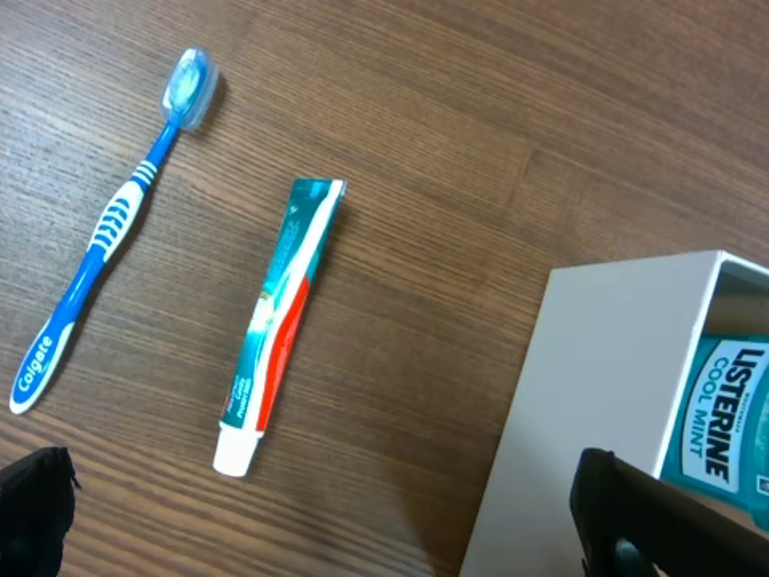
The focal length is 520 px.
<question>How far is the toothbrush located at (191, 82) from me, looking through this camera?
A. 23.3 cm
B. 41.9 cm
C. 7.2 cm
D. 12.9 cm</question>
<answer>A. 23.3 cm</answer>
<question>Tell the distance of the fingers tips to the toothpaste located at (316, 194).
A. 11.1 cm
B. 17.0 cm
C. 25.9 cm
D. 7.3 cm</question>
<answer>B. 17.0 cm</answer>
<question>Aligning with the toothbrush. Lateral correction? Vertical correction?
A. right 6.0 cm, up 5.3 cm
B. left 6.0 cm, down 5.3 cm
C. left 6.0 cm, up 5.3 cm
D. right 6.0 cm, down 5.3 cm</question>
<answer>C. left 6.0 cm, up 5.3 cm</answer>
